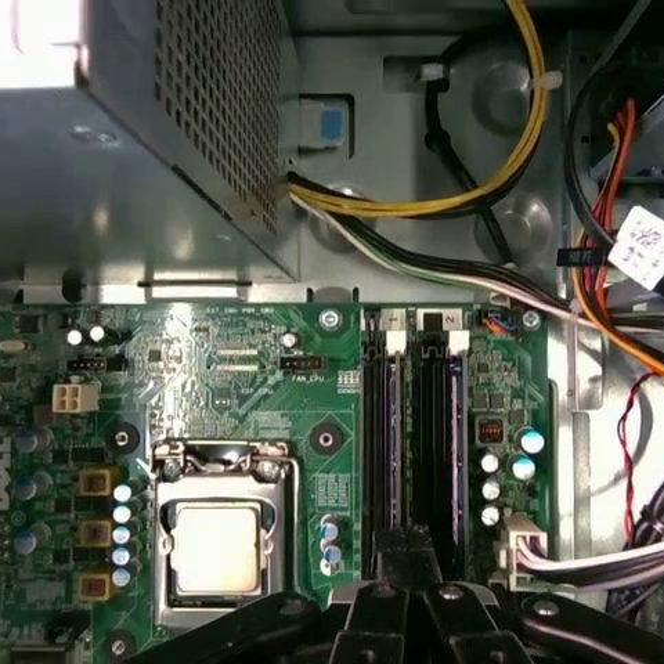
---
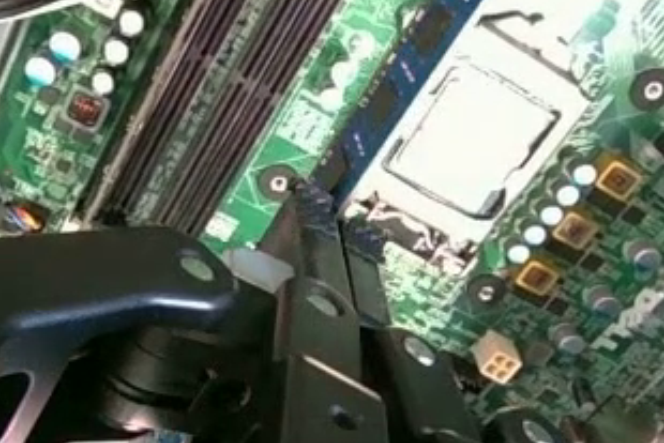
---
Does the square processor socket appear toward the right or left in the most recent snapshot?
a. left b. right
b
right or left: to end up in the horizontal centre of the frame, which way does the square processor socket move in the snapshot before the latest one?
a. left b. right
b
